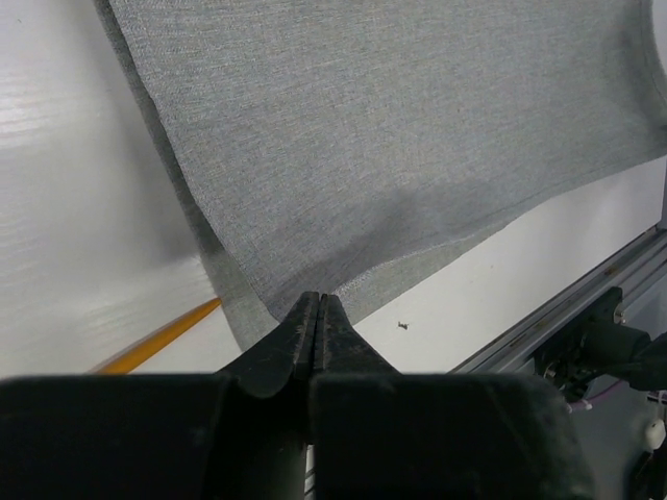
What is the distance between the camera and the napkin at [417, 156] in inches? Tell me briefly.

Roughly 11.3 inches.

Tell which is farther away: the spot at pixel [579, 407] or the spot at pixel [575, 33]. Tell me briefly.

The spot at pixel [579, 407].

Is the distance from the camera to the spot at pixel [169, 202] greater than the distance to the spot at pixel [322, 255]? Yes or no?

no

Which one's further back, the spot at pixel [573, 113] or the spot at pixel [388, 117]? Tell me briefly.

The spot at pixel [573, 113] is further.

Depth of the spot at pixel [186, 98] from the viewer in inches? Tell me briefly.

It's roughly 7.5 inches from the lens.

how far the napkin at [417, 156] from the spot at pixel [573, 113]
In inches, please. Tell me briefly.

8.5 inches

If you stretched a string from the spot at pixel [575, 33] straight to the spot at pixel [186, 98], how long would it be in inches? Tell me briefly.

Estimated: 14.6 inches.

